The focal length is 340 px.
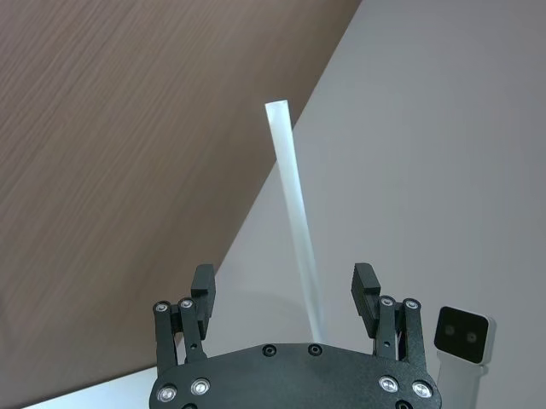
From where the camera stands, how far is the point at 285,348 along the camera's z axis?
12.8 cm

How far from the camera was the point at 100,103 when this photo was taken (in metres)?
0.349

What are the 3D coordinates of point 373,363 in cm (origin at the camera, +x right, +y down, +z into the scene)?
(3.7, 5.7, 12.2)

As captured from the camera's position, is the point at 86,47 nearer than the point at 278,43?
Yes

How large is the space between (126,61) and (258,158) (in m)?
0.436

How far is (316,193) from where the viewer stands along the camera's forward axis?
0.839m

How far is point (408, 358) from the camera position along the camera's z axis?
14.0 centimetres

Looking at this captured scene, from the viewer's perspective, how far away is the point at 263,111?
0.695 meters

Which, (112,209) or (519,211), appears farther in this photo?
(519,211)

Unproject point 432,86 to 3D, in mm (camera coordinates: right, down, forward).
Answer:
(389, -290, 807)

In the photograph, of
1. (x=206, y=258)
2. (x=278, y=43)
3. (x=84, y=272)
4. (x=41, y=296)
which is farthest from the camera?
(x=206, y=258)

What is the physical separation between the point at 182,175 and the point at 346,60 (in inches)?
24.30

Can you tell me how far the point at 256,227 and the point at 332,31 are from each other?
0.538 m

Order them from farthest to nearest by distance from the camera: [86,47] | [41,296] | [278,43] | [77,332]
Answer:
[278,43]
[77,332]
[41,296]
[86,47]

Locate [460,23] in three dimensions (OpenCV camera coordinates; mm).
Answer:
(466, -453, 823)

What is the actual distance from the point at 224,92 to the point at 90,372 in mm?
503

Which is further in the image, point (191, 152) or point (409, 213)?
point (409, 213)

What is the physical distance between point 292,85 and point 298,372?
73.7cm

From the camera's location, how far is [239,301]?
2.695 feet

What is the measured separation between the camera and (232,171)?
68.2cm

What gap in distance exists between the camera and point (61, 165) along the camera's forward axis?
0.338 meters

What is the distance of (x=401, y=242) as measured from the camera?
2.478 ft

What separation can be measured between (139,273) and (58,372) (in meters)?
0.169
